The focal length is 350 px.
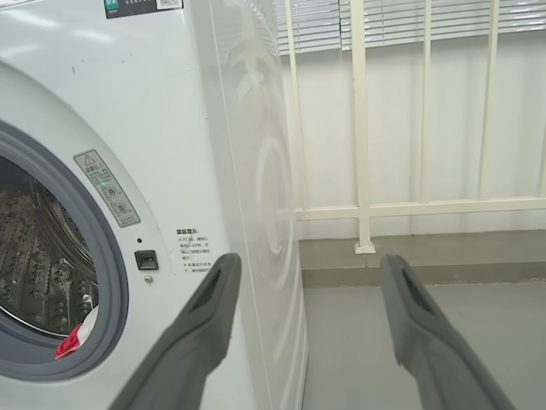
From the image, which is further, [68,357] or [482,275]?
[482,275]

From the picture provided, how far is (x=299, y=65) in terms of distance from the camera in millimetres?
1064

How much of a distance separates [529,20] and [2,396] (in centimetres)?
144.4

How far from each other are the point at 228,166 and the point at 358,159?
2.513ft

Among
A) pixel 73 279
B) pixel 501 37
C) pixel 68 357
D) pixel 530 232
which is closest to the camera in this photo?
pixel 68 357

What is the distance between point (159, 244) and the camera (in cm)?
35.7

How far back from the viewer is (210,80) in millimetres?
300

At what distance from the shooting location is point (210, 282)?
0.299 feet

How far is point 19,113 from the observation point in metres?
0.340

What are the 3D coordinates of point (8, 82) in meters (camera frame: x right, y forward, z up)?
(-0.243, 0.329, 0.113)

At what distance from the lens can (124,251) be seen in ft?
1.214

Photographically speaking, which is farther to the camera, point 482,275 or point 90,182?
point 482,275

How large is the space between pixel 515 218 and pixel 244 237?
3.865 feet

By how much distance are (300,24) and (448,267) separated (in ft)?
2.829

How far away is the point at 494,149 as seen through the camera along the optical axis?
107.4 cm

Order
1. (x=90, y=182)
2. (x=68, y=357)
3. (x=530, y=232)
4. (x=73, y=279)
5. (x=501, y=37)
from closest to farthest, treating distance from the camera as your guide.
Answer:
(x=90, y=182) < (x=68, y=357) < (x=73, y=279) < (x=501, y=37) < (x=530, y=232)

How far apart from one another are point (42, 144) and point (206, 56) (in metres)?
0.188

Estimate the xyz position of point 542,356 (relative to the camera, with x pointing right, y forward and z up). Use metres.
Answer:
(0.597, 0.715, -0.337)

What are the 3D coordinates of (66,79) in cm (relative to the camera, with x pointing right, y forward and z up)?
(-17.6, 30.6, 10.7)

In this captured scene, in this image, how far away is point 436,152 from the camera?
110.2 cm

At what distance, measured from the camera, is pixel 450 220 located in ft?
3.913

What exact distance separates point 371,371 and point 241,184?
596 millimetres

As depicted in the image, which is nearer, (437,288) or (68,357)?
(68,357)
